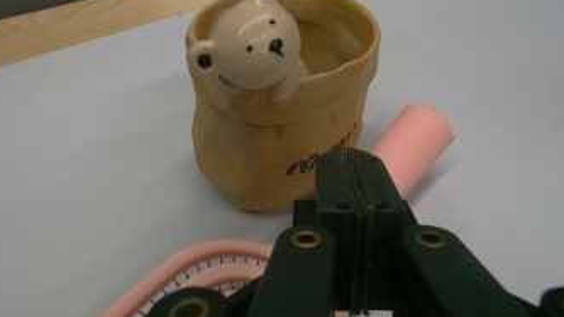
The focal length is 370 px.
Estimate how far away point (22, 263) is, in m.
0.156
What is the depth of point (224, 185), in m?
0.165
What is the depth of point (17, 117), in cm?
20.6
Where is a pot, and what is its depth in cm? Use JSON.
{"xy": [287, 126], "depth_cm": 13.7}
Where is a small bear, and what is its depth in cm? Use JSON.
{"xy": [248, 36], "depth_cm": 10.4}
